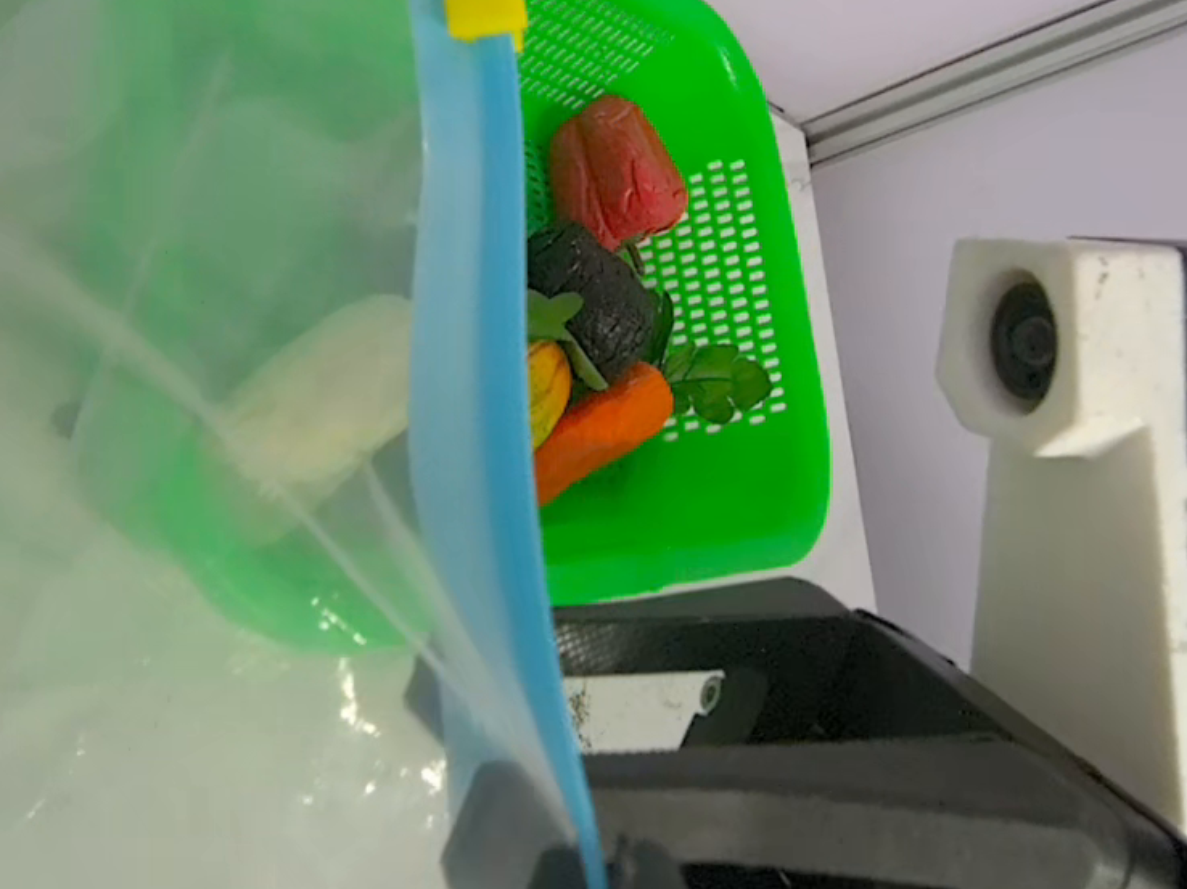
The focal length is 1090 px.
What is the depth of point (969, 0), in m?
0.76
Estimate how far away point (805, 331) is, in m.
0.56
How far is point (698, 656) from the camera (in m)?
0.19
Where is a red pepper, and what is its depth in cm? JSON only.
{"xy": [621, 193], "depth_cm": 54.4}
